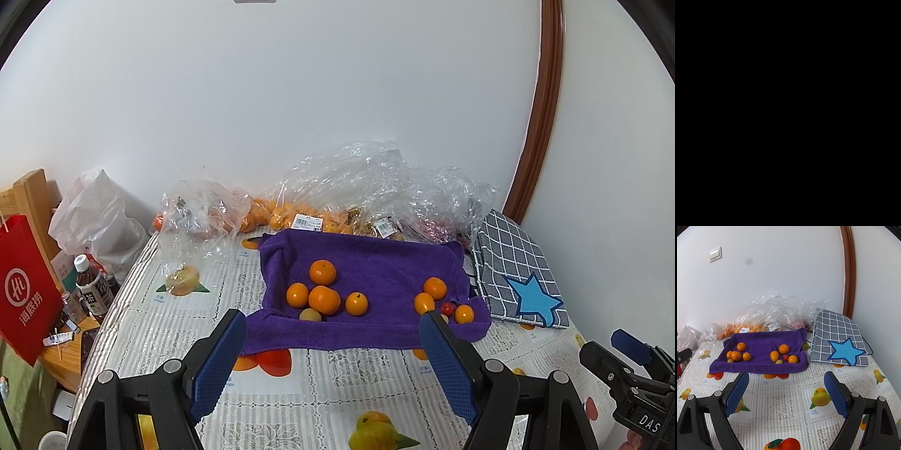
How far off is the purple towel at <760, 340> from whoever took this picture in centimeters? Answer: 49.3 cm
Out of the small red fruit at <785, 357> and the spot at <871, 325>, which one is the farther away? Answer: the spot at <871, 325>
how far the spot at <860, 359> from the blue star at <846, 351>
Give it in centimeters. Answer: 6.8 cm
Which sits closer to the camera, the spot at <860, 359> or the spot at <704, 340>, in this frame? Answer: the spot at <860, 359>
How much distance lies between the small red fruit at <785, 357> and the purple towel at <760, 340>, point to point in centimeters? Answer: 18.6 cm
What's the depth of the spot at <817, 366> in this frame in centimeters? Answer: 34.7 cm
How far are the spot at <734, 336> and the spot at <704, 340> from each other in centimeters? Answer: 18.7 cm
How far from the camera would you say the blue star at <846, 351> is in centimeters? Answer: 36.9 cm
